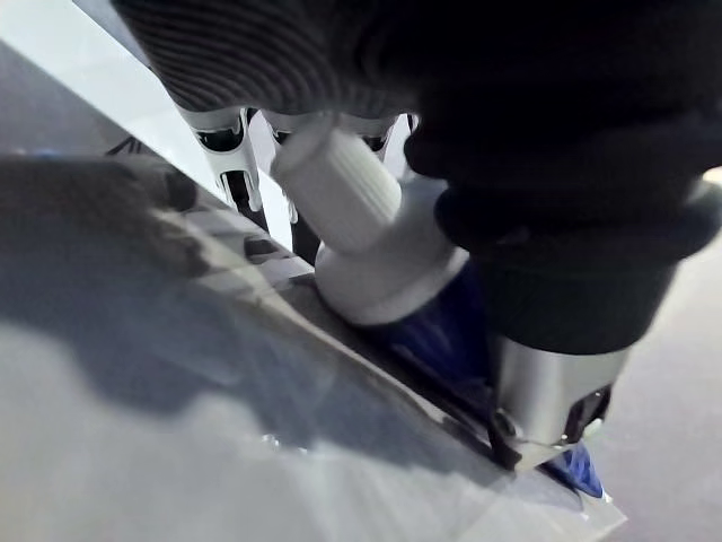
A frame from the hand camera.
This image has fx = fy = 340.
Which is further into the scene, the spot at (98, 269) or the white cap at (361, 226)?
The spot at (98, 269).
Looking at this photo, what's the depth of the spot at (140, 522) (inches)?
3.2 inches.
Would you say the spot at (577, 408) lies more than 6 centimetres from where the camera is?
Yes.
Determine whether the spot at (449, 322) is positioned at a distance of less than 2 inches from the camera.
No.
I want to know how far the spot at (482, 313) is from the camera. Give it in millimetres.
71 millimetres.
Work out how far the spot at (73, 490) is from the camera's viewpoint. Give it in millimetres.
78 millimetres.
